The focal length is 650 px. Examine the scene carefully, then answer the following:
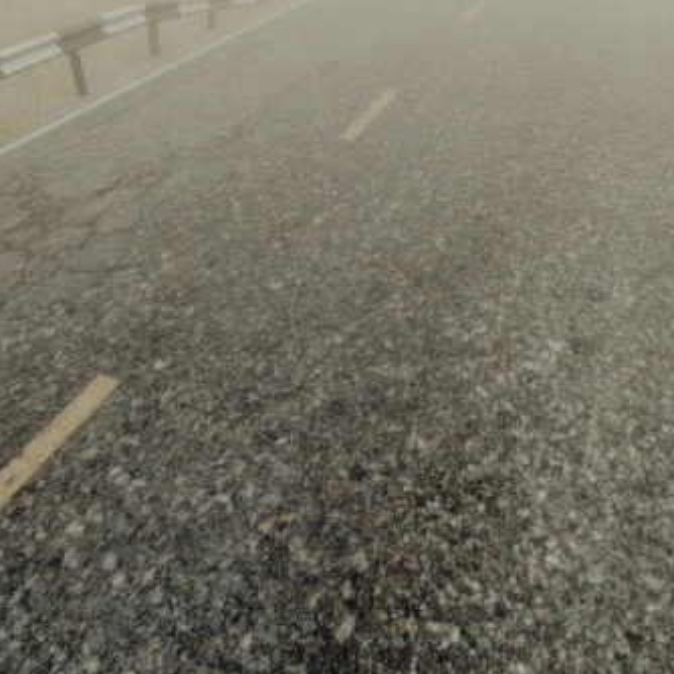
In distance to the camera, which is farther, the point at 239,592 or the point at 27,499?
the point at 27,499

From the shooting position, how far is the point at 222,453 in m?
3.72

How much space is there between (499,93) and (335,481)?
6.41 meters

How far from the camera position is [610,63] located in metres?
9.30

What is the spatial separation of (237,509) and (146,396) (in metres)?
1.03

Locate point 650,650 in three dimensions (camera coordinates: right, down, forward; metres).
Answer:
(1.37, 1.36, 3.04)

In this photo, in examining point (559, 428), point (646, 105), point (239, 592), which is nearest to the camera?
point (239, 592)

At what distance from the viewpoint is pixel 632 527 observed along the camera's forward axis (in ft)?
11.4

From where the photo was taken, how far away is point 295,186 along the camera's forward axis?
6157 millimetres

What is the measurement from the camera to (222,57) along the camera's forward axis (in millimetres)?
9691

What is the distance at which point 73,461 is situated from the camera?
3.66 m

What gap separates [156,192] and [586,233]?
3.99m

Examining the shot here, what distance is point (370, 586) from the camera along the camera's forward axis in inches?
125

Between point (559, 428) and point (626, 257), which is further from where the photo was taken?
point (626, 257)

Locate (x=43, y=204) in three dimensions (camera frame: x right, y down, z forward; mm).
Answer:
(-2802, -1279, 5982)

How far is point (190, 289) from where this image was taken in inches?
192

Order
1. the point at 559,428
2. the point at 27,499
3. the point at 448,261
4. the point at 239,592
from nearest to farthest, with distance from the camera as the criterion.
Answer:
the point at 239,592 < the point at 27,499 < the point at 559,428 < the point at 448,261

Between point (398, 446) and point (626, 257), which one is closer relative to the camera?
point (398, 446)

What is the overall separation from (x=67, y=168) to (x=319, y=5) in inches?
314

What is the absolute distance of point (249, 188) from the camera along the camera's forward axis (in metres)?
6.14

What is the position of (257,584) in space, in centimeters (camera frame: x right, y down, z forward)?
(-38, 114, 316)

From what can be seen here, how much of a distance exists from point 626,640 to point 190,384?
267cm

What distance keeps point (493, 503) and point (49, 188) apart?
16.9 feet
